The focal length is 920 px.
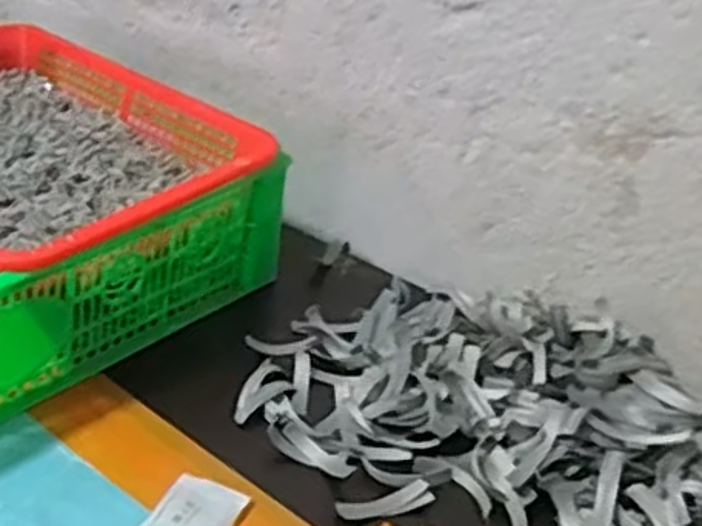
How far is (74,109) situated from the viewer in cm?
68.0

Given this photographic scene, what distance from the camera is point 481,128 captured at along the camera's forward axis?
0.643 metres

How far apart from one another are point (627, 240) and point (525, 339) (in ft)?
0.317

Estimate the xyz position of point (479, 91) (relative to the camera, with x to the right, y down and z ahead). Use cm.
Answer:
(7.9, -11.1, 63.3)

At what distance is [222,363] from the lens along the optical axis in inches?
22.33

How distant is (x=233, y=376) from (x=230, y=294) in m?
0.104

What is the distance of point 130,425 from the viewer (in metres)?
0.517

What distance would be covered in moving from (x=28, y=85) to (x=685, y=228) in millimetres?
482

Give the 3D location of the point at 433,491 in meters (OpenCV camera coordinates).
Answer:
(0.042, 0.127, 0.518)

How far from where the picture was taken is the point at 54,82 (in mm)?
718

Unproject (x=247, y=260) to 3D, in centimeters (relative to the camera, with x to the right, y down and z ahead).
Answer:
(-7.7, -0.1, 65.1)

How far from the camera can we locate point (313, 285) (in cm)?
71.5

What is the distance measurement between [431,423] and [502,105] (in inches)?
8.48

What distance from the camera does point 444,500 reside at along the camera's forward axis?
51.4cm

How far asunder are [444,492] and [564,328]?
0.137m

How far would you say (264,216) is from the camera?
64.2cm

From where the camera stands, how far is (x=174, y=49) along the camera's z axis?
76.7cm
